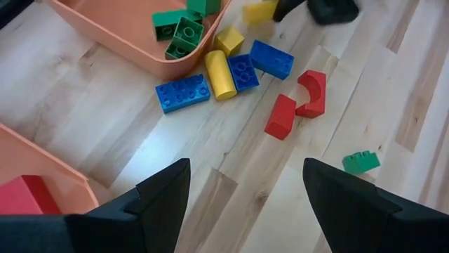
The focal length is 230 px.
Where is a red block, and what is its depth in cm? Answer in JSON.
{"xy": [279, 124], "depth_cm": 30.0}
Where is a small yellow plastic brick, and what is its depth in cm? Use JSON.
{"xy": [229, 39], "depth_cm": 30.7}
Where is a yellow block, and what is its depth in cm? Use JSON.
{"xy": [222, 81], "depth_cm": 29.5}
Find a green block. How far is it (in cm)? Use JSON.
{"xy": [165, 20], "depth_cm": 29.3}
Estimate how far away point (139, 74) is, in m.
0.304
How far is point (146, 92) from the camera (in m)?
0.301
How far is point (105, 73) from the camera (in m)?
0.296
